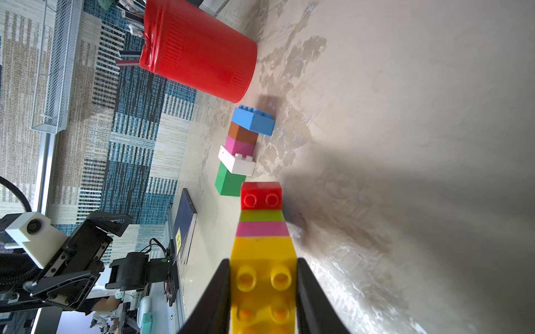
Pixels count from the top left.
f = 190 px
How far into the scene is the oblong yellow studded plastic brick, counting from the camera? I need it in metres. Approximately 0.082 metres.
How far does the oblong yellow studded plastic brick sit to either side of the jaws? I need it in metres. Something like 0.001 metres to the left.
